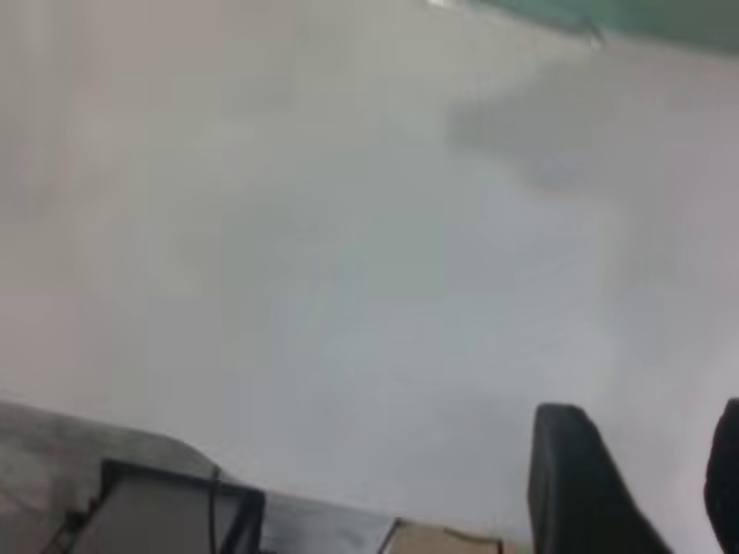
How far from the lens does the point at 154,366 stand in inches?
15.84

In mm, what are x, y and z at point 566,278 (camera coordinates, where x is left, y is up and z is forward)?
(-100, 2, 346)

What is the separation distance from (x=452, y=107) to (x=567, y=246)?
8.7cm

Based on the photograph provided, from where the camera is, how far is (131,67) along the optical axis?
13.37 inches

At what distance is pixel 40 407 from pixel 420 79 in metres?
0.30

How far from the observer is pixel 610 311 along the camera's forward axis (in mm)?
350

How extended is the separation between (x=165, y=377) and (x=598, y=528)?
0.35 meters

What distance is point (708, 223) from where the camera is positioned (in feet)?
1.07

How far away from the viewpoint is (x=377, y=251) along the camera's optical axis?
1.166ft

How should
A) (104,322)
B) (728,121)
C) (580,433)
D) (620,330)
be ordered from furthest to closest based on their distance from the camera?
(104,322), (620,330), (728,121), (580,433)

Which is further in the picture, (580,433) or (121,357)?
(121,357)

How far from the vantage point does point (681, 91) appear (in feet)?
1.01

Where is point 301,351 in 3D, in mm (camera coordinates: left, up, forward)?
(34, -38, 385)

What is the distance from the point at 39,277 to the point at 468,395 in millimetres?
244

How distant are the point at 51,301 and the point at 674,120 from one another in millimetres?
333

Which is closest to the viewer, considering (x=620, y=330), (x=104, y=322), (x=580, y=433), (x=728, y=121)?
(x=580, y=433)

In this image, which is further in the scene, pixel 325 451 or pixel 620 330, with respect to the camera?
pixel 325 451

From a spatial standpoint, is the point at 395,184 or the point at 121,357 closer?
the point at 395,184

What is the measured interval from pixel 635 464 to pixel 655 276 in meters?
0.11

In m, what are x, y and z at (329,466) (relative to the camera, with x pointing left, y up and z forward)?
(0.020, -0.108, 0.412)

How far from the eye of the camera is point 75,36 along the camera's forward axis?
0.34 m

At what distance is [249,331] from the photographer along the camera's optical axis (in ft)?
1.26

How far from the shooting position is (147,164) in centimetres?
35.7
